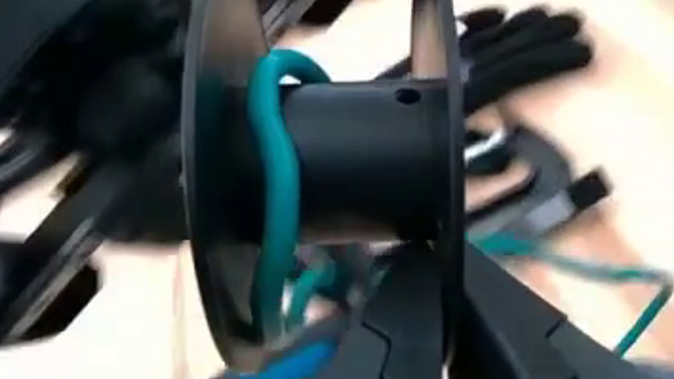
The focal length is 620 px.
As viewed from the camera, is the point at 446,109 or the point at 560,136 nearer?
the point at 446,109

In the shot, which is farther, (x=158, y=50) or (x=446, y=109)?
(x=158, y=50)

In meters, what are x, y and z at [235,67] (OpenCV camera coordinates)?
(-0.018, -0.022, 0.112)

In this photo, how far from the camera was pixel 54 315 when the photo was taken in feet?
0.736

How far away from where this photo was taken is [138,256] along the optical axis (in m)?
0.506

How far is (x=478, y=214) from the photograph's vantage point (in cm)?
36.0

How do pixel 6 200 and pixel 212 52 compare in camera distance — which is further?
pixel 6 200

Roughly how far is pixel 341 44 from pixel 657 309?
369mm

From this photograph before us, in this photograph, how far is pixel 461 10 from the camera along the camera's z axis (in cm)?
51.4

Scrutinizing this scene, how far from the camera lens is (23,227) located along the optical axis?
61.9cm

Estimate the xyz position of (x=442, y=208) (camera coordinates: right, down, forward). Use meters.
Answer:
(0.017, 0.003, 0.097)

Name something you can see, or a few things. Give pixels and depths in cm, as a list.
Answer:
- black spool [320,153]: 10.5 cm

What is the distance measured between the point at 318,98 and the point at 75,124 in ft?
0.343

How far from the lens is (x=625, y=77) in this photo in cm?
38.6

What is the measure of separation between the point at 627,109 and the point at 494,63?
0.095 m

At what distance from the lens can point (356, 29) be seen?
57.0cm

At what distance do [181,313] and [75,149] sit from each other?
275 mm

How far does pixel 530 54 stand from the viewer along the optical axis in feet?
1.350
